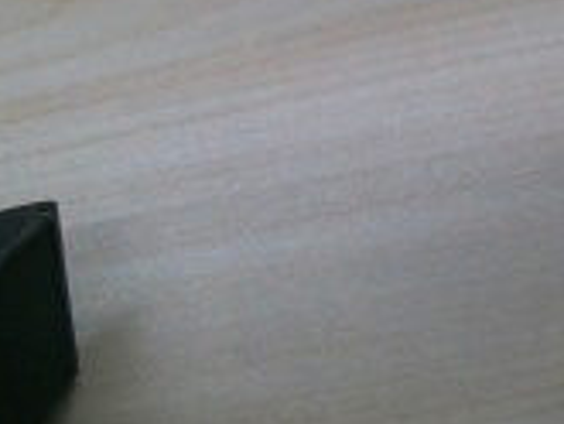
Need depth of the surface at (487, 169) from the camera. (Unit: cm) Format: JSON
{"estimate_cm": 10.6}
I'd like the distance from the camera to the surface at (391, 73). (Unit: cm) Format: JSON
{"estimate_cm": 11.4}
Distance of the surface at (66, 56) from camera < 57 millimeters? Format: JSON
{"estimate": false}
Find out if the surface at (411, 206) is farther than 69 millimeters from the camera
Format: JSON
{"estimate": true}
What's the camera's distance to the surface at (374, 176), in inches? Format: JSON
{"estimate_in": 4.2}
